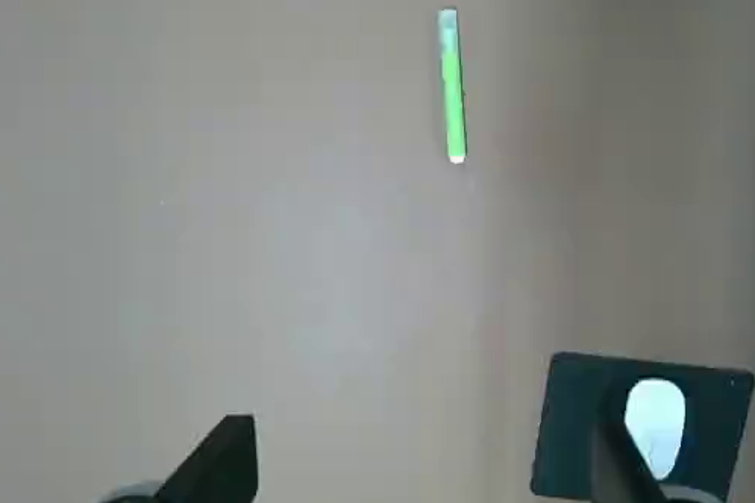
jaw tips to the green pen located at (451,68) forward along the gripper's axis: 387 millimetres
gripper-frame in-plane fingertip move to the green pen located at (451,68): 5 millimetres left, then 152 millimetres up
